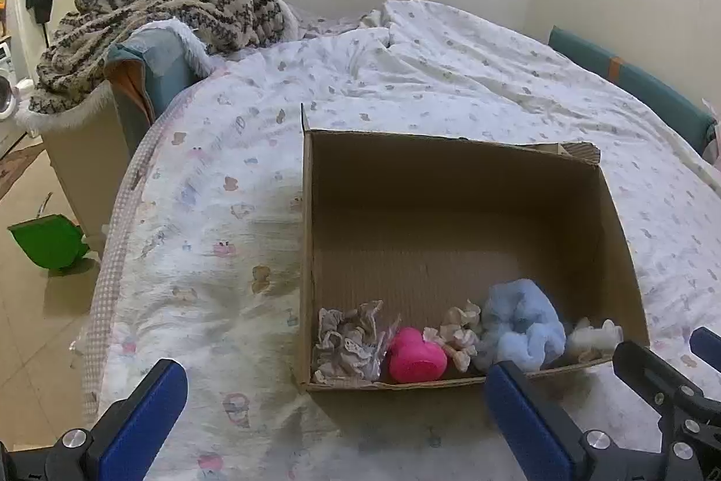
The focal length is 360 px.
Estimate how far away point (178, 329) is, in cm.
29.1
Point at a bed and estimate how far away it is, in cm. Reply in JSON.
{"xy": [254, 471], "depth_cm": 21.4}
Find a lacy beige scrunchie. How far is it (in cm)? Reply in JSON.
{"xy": [346, 340], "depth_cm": 25.5}
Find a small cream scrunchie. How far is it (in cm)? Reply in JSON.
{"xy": [459, 333], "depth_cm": 27.5}
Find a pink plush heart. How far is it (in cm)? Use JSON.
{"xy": [412, 356], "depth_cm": 25.9}
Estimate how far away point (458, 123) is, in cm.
62.2
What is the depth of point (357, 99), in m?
0.717
